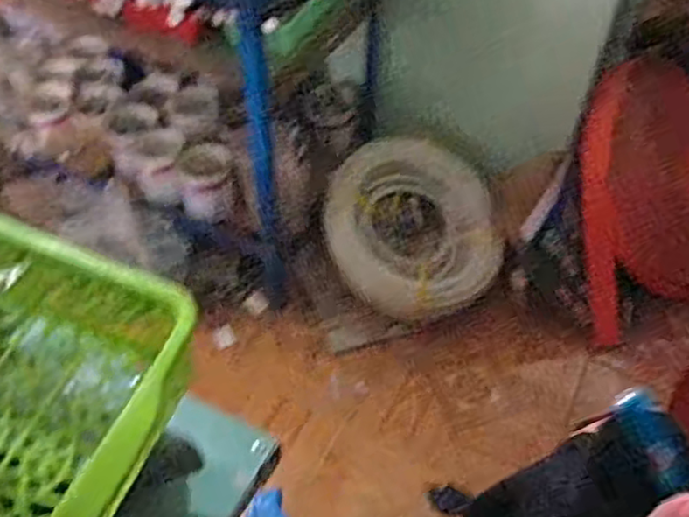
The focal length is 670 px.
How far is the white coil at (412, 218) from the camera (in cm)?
149.2
